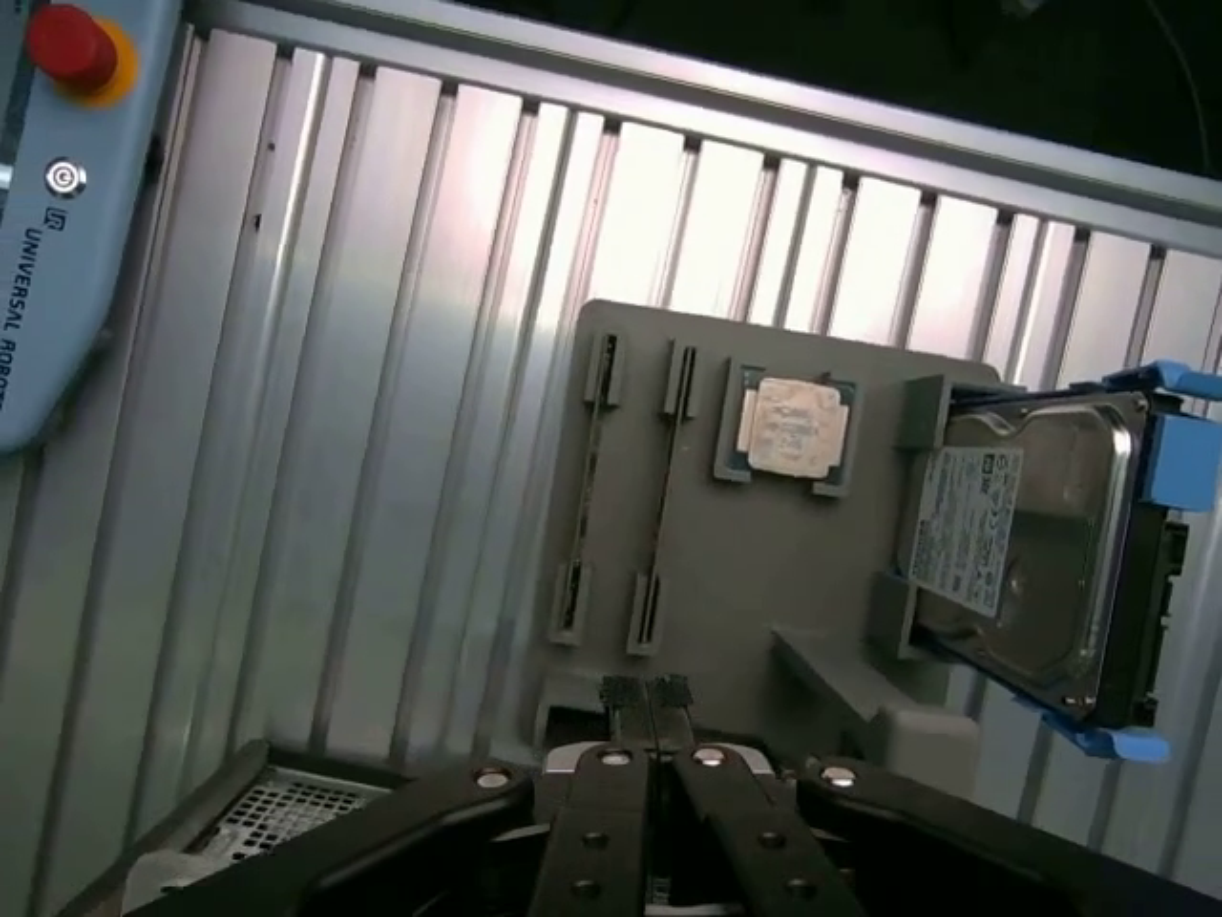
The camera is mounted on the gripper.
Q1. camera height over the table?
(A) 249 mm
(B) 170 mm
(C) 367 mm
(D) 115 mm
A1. C

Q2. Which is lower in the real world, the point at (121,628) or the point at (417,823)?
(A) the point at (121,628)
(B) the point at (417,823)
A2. A

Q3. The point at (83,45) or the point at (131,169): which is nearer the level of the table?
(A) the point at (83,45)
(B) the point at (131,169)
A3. B

